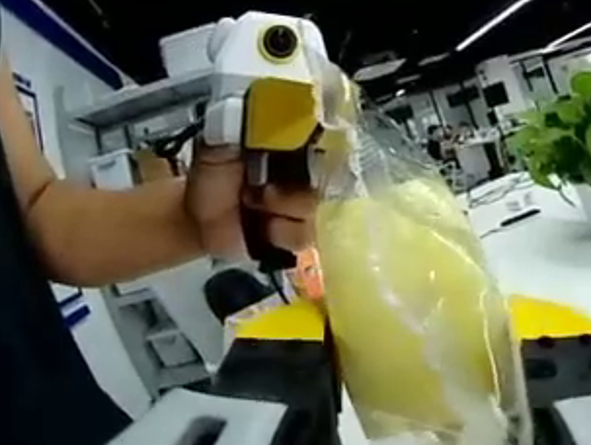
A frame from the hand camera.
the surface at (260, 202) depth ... 26 centimeters
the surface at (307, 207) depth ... 25 centimeters
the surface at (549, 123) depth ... 61 centimeters
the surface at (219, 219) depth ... 29 centimeters
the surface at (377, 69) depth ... 527 centimeters
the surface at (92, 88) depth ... 305 centimeters
